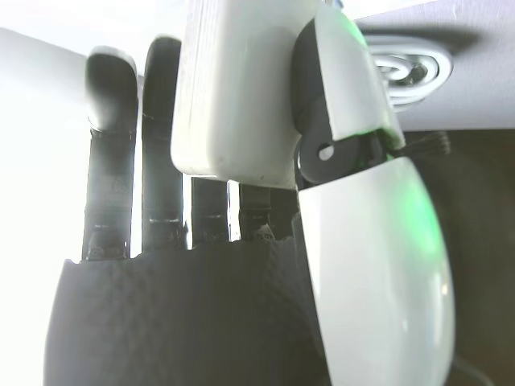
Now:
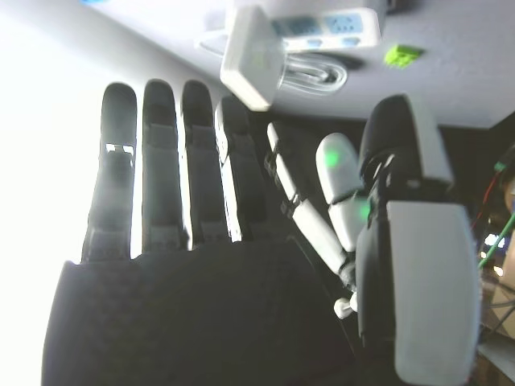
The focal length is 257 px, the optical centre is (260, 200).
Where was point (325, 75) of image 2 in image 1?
[403, 72]
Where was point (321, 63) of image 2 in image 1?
[395, 51]
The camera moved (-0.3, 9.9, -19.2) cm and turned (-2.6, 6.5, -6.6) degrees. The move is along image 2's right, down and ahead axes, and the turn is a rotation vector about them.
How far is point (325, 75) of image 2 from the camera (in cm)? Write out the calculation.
Same point in image 1: (403, 72)
Lens distortion: too large to triangulate
Depth ≈ 38.7 cm
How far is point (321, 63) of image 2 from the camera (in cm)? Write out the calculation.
Same point in image 1: (395, 51)
Lens distortion: too large to triangulate
Depth ≈ 36.6 cm
